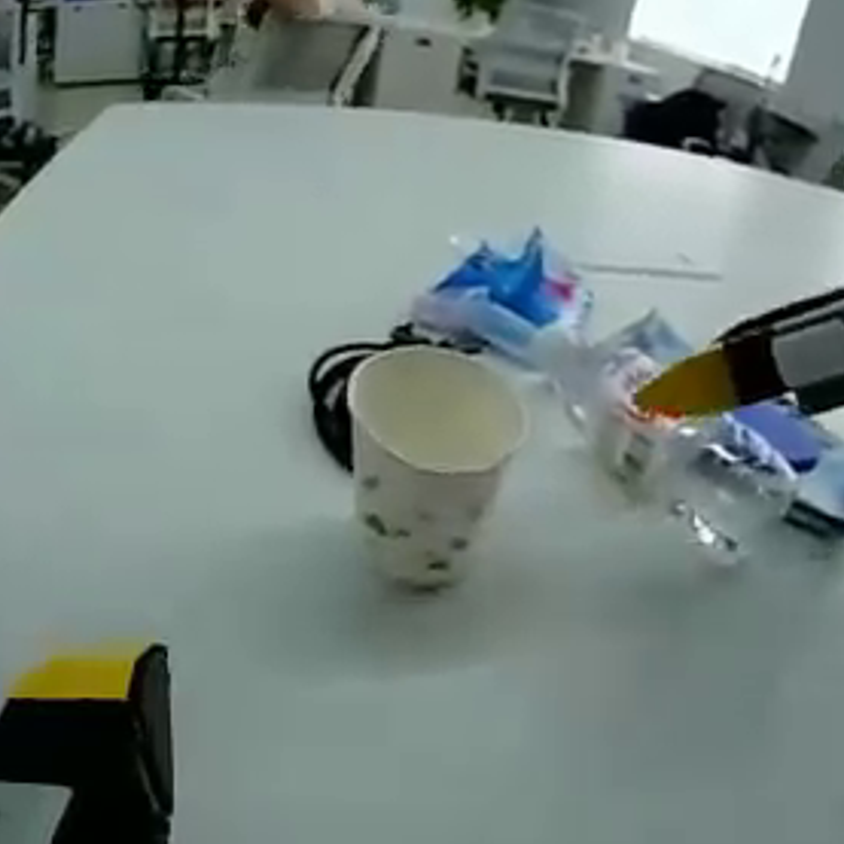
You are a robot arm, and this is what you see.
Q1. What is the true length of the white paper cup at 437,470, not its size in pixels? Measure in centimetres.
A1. roughly 9.9 cm

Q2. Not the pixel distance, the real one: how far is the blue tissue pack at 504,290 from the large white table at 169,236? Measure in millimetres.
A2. roughly 291 mm

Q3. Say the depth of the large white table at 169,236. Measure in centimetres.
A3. roughly 48.2 cm

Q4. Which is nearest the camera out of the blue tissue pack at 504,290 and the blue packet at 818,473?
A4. the blue packet

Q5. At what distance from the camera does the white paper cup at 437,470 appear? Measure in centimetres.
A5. roughly 21.2 cm

